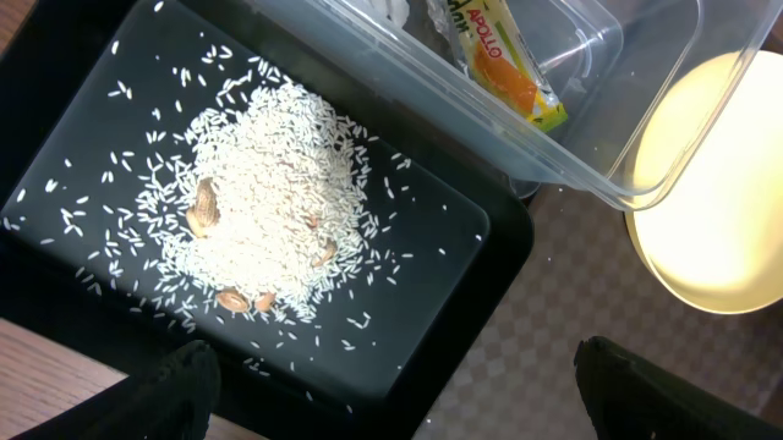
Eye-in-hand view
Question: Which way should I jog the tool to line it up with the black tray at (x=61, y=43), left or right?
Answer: Left

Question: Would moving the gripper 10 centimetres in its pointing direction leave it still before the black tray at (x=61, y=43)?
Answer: Yes

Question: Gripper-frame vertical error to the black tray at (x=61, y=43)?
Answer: Up 6.5 centimetres

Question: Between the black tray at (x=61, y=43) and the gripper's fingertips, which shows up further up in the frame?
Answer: The black tray at (x=61, y=43)

